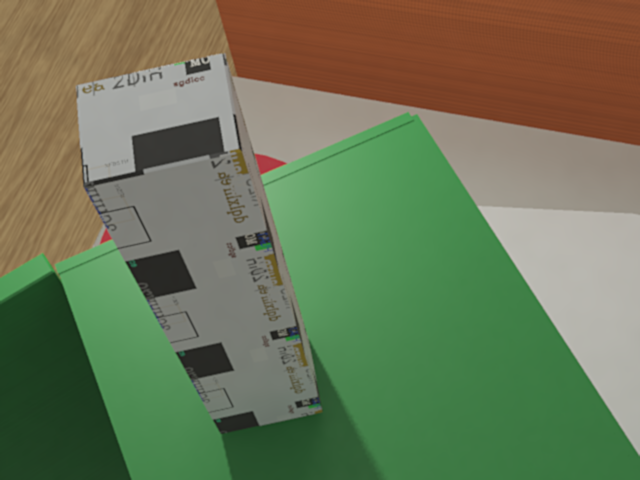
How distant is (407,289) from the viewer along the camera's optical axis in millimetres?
488

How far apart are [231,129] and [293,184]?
0.23 metres

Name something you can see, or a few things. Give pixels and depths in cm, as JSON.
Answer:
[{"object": "box", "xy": [199, 235], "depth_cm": 32.6}]

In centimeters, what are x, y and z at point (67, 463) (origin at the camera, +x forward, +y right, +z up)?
(66.2, -16.1, -14.2)

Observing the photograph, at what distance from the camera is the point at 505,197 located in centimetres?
88.3

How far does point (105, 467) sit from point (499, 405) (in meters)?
0.34

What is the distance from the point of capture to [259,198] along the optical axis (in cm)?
33.0

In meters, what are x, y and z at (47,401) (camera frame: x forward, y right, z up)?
(0.598, -0.157, -0.093)

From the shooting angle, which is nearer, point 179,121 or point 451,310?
point 179,121

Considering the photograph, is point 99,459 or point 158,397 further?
point 99,459

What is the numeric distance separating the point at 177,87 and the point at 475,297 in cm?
21.9

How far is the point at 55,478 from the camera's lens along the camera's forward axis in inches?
26.24

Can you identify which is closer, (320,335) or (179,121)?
(179,121)

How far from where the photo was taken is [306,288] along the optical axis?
495mm

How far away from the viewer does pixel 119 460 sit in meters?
0.70

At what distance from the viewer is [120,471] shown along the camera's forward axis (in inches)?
27.97

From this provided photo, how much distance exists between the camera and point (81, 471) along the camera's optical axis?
26.75 inches

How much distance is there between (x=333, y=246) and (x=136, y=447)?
13.3cm
